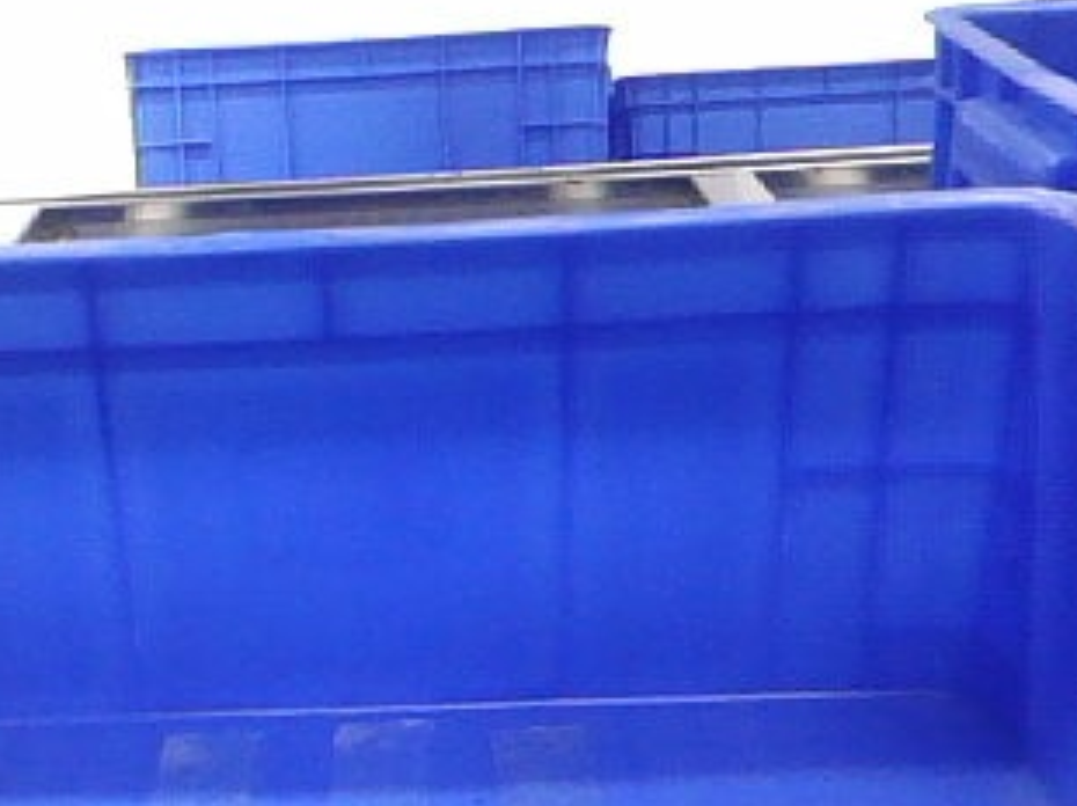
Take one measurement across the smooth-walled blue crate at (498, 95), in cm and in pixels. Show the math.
Real span ≈ 39.1 cm
Opposite edges: (135, 121), (606, 93)
Span in pixels = √((606 − 135)² + (121 − 93)²) = 472 px
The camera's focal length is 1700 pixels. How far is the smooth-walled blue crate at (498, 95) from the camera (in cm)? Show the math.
Distance = focal length × real span ÷ span in pixels = 1700 × 39.1 ÷ 472 = 140.8 cm
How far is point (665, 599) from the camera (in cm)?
51.9
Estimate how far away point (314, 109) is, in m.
1.415
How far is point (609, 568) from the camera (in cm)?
51.6
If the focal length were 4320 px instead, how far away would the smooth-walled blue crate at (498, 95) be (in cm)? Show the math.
Distance = focal length × real span ÷ span in pixels = 4320 × 39.1 ÷ 472 = 357.9 cm
